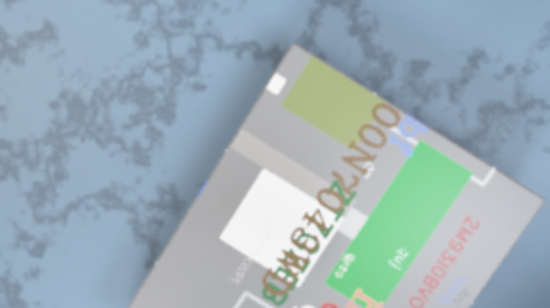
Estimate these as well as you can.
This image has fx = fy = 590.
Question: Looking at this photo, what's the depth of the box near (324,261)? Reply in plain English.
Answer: I'd say 230 mm.

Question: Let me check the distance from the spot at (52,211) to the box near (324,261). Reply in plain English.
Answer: ~120 mm

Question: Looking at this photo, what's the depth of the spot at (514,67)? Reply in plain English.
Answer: Estimated at 250 mm.

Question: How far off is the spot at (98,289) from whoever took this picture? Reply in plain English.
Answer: 259 mm or so.

